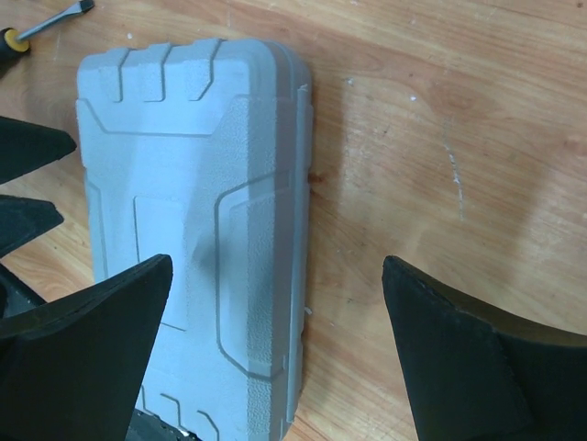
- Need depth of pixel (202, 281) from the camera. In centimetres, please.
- It's about 16.2 cm away.
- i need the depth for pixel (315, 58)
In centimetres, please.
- Pixel (315, 58) sits about 16.9 cm away.
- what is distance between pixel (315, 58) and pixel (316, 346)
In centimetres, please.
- About 15.1 cm.
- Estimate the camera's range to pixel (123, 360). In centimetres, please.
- The camera is 10.8 cm from pixel (123, 360).
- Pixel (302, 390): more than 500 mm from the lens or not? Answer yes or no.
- no
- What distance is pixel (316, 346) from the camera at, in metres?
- 0.200 m, roughly.
